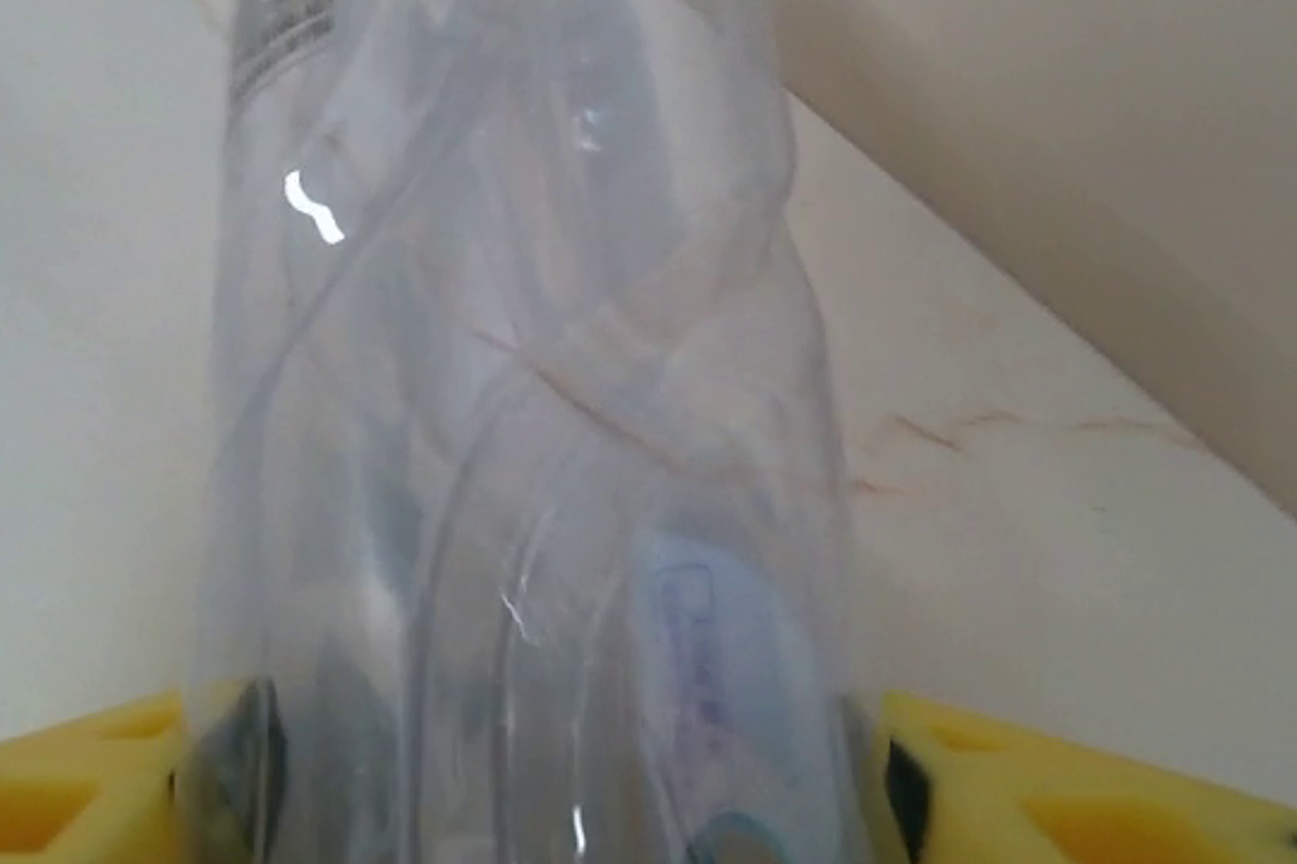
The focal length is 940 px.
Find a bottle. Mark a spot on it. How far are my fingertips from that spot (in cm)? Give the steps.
Where the fingertips would meet: at (554, 728), depth ≈ 9.4 cm
Bottle: at (515, 680), depth ≈ 9.2 cm
Ahead = object depth - fingertip depth = 9.2 - 9.4 = -0.2 cm
Right of the fingertips ≈ -0.4 cm
Down from the fingertips ≈ -0.5 cm
Straight-line distance = sqrt(ahead^2 + right^2 + down^2) = sqrt((-0.2)^2 + (-0.4)^2 + (-0.5)^2) = 0.7 cm
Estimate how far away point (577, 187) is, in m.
0.125
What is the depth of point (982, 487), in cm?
13.0
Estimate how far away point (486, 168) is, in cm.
12.4
